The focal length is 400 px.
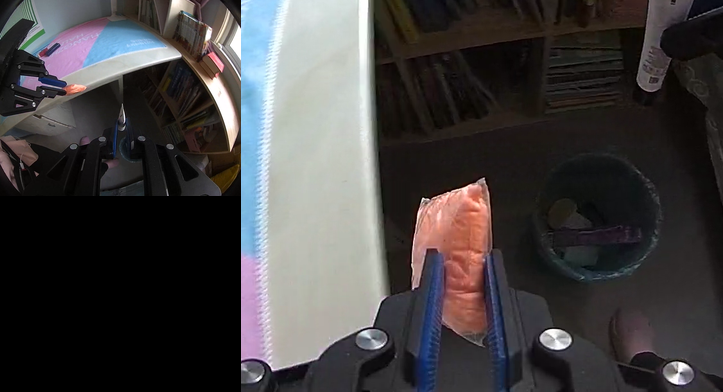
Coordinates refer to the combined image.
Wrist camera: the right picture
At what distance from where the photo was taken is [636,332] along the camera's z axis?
33.30 inches

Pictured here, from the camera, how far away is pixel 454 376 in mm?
862

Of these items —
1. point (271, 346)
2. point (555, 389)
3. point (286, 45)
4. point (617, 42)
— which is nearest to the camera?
point (555, 389)

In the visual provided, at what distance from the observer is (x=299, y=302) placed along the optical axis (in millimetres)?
196

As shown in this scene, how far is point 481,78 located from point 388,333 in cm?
91.5

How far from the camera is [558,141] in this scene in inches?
40.52

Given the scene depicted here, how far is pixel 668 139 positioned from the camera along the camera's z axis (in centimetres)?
101.8

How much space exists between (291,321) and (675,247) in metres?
0.959

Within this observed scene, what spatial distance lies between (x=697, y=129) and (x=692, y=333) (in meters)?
0.565

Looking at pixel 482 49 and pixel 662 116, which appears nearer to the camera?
pixel 482 49

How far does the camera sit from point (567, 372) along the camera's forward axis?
0.071 meters

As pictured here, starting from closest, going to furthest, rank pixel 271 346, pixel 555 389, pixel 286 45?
pixel 555 389
pixel 271 346
pixel 286 45

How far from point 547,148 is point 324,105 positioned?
0.841m

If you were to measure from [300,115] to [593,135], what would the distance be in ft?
2.978

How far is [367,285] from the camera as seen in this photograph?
7.83 inches

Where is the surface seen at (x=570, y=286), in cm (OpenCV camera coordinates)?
(21.3, 21.9, 92.1)

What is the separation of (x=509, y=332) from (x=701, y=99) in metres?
0.944

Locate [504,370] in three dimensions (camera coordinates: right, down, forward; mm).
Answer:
(5, 35, 74)

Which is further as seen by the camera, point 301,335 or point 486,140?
point 486,140

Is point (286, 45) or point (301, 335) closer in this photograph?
point (301, 335)

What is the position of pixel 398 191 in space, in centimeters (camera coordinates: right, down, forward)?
(-21.2, -1.0, 99.7)

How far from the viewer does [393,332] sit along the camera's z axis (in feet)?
0.271

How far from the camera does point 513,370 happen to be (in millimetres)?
73
